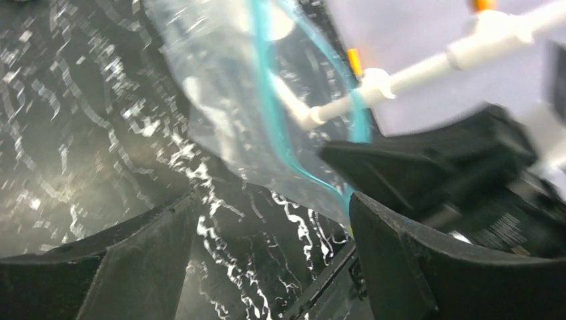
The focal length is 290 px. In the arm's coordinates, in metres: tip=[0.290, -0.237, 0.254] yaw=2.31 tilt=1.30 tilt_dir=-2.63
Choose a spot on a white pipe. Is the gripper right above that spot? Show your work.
White pipe: pixel (510, 33)
Where the gripper would land: (139, 232)
Error right in the picture ~ 0.240 m
Error up in the picture ~ 0.192 m
Picture right, in the arm's axes = (cos(yaw), sin(yaw)) = (cos(2.31), sin(2.31)) = (-0.674, 0.739)
Picture up, in the arm's axes = (-sin(yaw), cos(yaw)) = (-0.739, -0.674)
Move = error right * picture right + error up * picture up = 0.240 * (-0.674, 0.739) + 0.192 * (-0.739, -0.674) = (-0.304, 0.048) m
Target = tip + move = (0.290, -0.237) + (-0.304, 0.048) = (-0.014, -0.189) m
Distance to move = sqrt((-0.304)**2 + 0.048**2) = 0.308 m
Lined up (within 0.02 m)? 0.308 >= 0.02, so no
